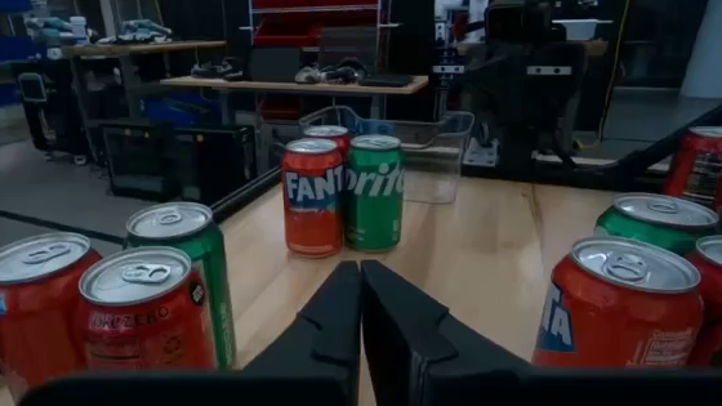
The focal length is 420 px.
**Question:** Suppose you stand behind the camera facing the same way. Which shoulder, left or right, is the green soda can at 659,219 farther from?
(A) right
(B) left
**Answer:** B

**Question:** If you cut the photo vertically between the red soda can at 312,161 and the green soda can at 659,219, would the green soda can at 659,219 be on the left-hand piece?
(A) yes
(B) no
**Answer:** B

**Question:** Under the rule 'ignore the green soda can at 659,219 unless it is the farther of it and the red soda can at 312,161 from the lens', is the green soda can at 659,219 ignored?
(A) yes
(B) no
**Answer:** A

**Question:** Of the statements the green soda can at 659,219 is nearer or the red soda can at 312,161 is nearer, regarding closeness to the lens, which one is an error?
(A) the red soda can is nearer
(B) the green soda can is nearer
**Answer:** A

